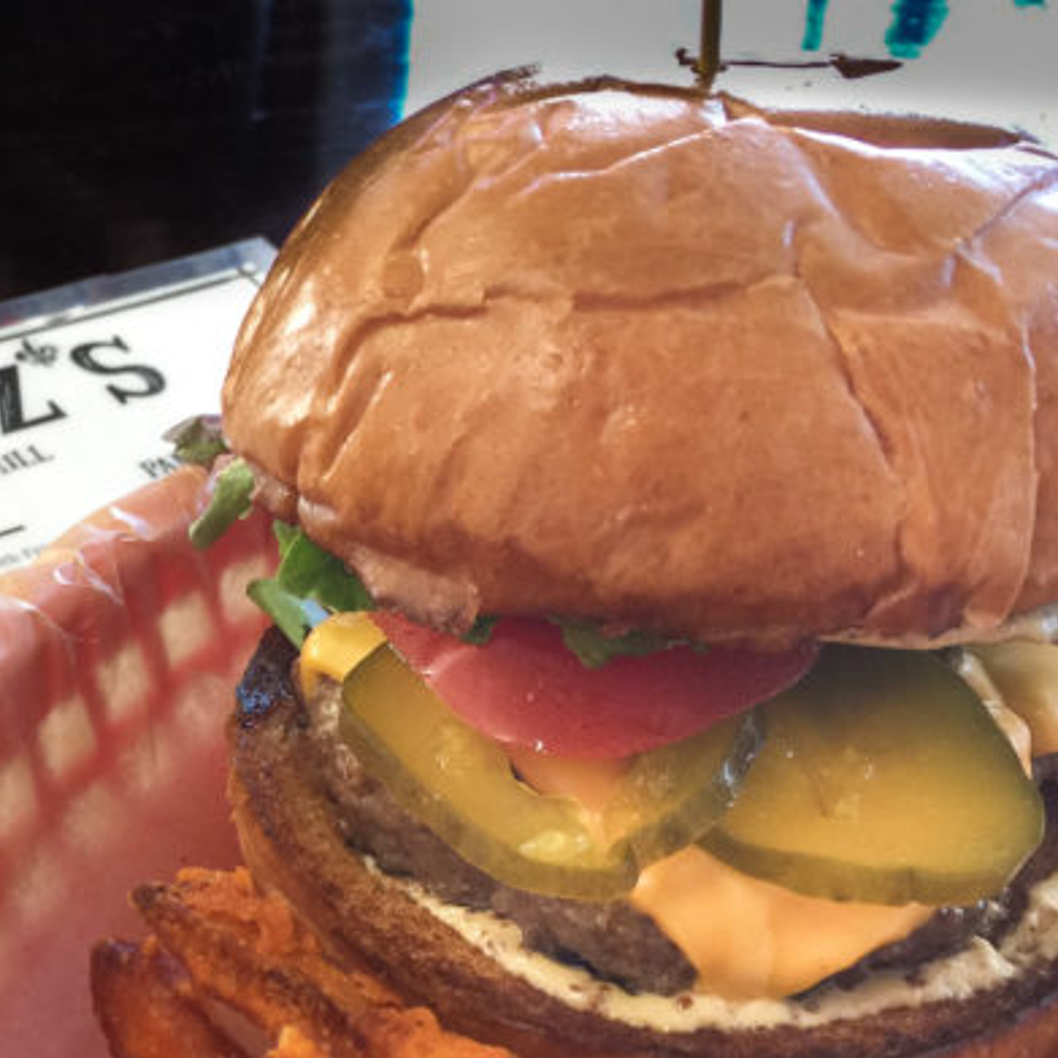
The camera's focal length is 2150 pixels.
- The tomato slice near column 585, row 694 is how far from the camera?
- roughly 244 mm
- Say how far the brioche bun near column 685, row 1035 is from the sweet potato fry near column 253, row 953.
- roughly 51 mm
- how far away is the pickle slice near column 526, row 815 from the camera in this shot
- roughly 247 mm
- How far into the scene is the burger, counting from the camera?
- roughly 225 mm
